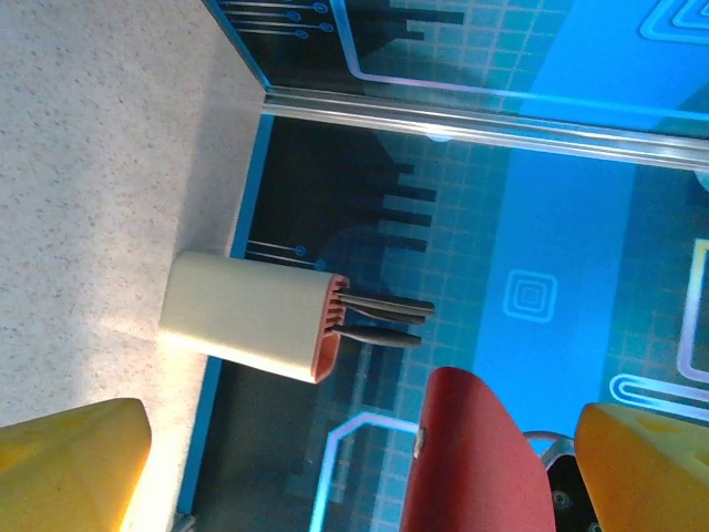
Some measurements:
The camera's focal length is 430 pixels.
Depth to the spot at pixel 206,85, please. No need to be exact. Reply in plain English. 530 mm.
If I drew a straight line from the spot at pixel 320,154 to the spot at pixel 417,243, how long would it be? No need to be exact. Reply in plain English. I'd say 230 mm.
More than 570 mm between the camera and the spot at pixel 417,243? Yep.
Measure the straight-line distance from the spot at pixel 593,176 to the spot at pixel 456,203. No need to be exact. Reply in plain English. 216 mm
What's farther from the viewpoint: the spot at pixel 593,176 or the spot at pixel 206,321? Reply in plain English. That would be the spot at pixel 593,176.
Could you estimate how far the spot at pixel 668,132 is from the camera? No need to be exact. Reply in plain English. Maybe 635 mm.
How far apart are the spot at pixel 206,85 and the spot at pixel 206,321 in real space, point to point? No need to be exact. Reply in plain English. About 290 mm.
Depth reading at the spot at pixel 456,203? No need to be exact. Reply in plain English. About 712 mm from the camera.
